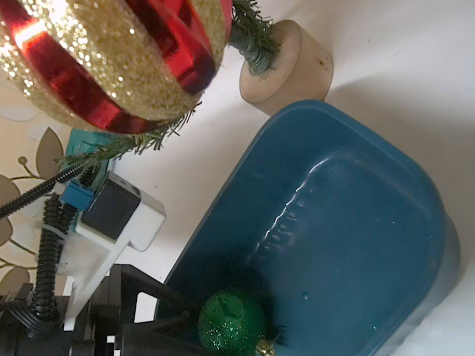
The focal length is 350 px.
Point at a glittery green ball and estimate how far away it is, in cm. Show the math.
Pixel: (234, 320)
Edges: (201, 310), (258, 340)
Size in pixels = sqrt((258 - 201)^2 + (340 - 310)^2) = 64 px
True size ≈ 5.3 cm
Depth = focal length * true size / size in pixels = 350 * 5.3 / 64 = 29.0 cm
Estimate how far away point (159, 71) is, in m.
0.097
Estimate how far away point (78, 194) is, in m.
0.238
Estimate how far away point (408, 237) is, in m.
0.229
